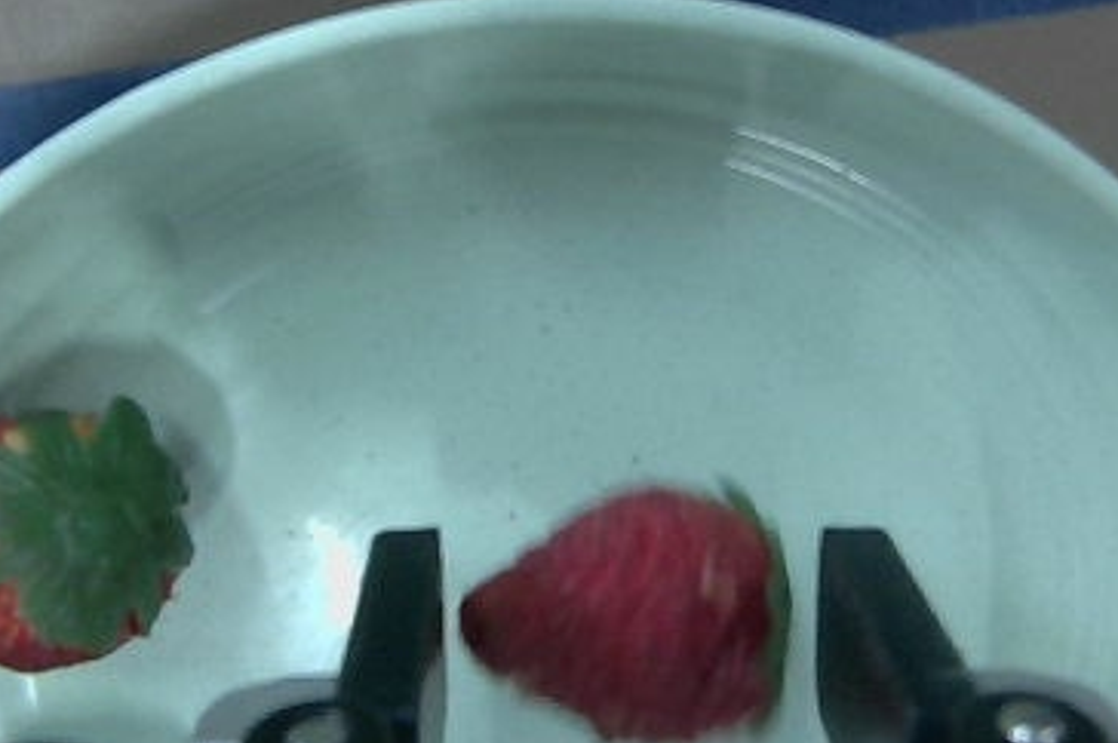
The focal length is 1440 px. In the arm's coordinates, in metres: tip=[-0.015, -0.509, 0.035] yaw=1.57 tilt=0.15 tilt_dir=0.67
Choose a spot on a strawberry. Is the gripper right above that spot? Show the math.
Strawberry: at (41, 523)
Spot straight below the gripper: (638, 608)
Offset right in the picture: about -0.063 m
Offset up in the picture: about 0.013 m
Picture right, in the arm's axes = (cos(yaw), sin(yaw)) = (cos(1.57), sin(1.57)) = (0.001, 1.000)
Picture up, in the arm's axes = (-sin(yaw), cos(yaw)) = (-1.000, 0.001)
Move = offset right * picture right + offset up * picture up = -0.063 * (0.001, 1.000) + 0.013 * (-1.000, 0.001) = (-0.013, -0.063) m
Target = tip + move = (-0.015, -0.509) + (-0.013, -0.063) = (-0.028, -0.572) m
Distance to move = sqrt((-0.013)^2 + (-0.063)^2) = 0.064 m
Lined up (within 0.02 m)? 0.064 >= 0.02, so no
